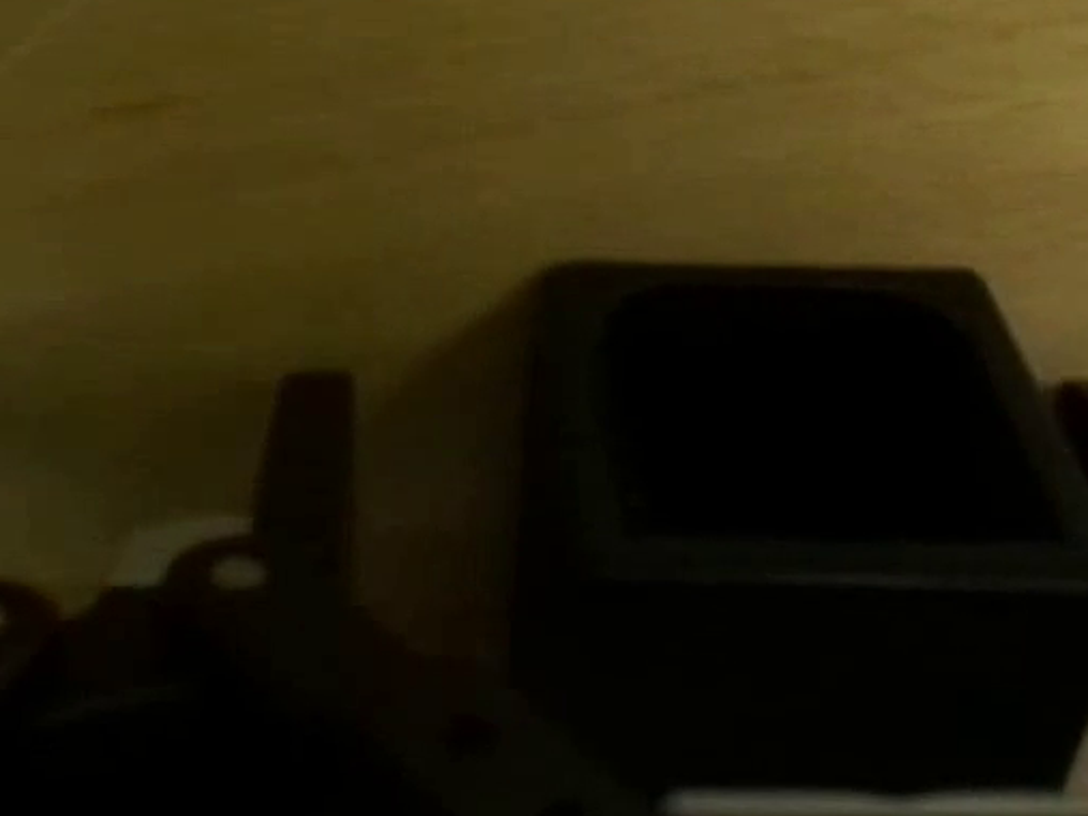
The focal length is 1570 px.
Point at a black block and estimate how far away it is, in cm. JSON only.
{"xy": [822, 576], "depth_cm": 12.6}
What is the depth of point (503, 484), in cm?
17.1
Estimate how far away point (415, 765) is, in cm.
9.0
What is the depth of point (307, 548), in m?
0.13
